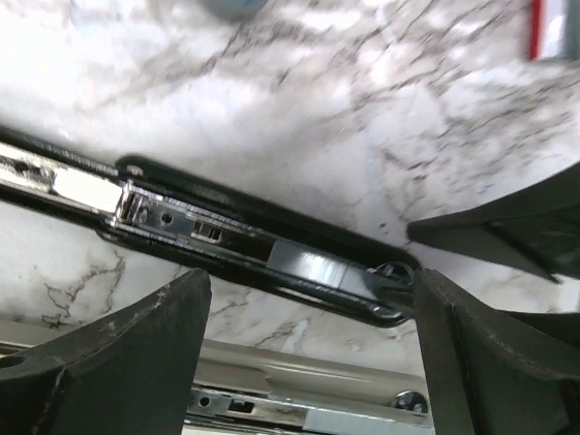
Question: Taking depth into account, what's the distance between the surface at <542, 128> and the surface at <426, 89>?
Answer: My estimate is 8.0 centimeters.

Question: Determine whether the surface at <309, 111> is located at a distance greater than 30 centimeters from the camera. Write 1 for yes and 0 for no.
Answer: 0

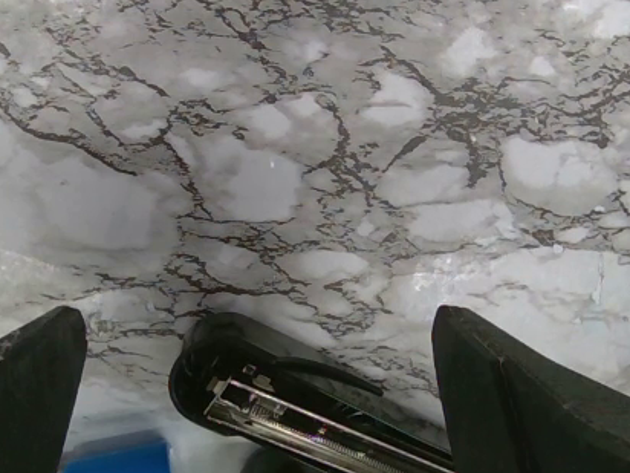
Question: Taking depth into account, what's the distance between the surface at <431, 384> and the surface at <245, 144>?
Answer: My estimate is 10.0 centimeters.

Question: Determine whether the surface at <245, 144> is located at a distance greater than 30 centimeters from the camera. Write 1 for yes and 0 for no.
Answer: 0

